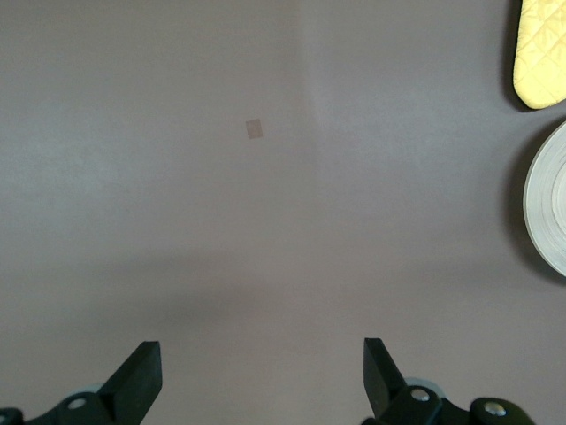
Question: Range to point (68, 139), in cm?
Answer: 56.1 cm

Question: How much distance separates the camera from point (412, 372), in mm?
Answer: 595 mm

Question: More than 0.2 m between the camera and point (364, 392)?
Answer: Yes

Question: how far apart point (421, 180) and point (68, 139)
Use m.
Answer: 0.588 m

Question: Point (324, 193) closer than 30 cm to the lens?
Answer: No

